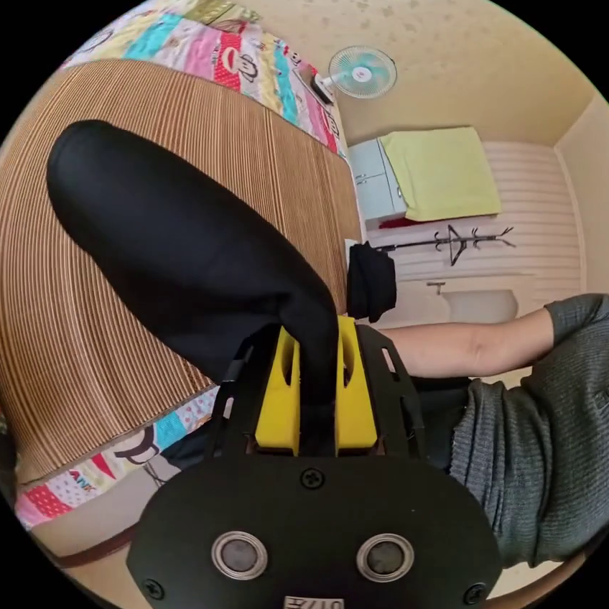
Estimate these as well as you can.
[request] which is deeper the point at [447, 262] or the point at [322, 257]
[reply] the point at [447, 262]
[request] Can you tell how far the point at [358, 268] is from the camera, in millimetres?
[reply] 882 millimeters
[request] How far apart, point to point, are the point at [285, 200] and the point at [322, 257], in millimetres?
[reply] 250 millimeters
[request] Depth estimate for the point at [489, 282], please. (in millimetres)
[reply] 1633 millimeters
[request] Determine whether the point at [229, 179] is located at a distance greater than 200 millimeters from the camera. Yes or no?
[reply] yes
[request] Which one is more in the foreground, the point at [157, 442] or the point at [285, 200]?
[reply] the point at [157, 442]
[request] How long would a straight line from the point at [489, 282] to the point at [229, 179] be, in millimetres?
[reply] 2493 millimeters
